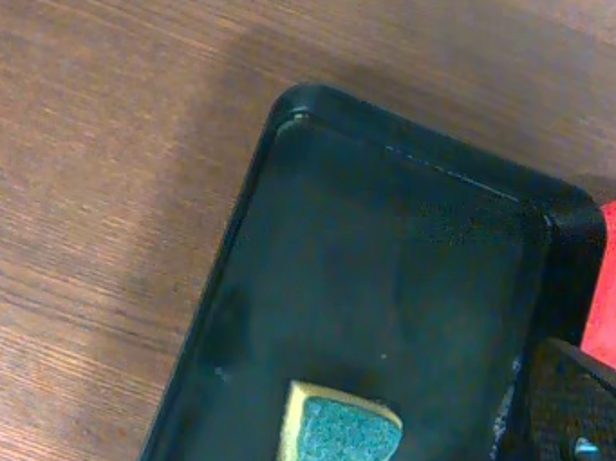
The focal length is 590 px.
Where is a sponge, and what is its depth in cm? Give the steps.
Position in the image: (340, 429)
Edges: (281, 435), (391, 457)
Size in pixels = sqrt((391 - 281)^2 + (457 - 435)^2) = 112 px
Actual size: about 5.4 cm
Depth = focal length * actual size / size in pixels = 590 * 5.4 / 112 = 28.4 cm
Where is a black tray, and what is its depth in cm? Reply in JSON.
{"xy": [409, 264], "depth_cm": 33.0}
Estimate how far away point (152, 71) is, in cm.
33.9
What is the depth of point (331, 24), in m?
0.356
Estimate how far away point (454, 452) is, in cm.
31.3
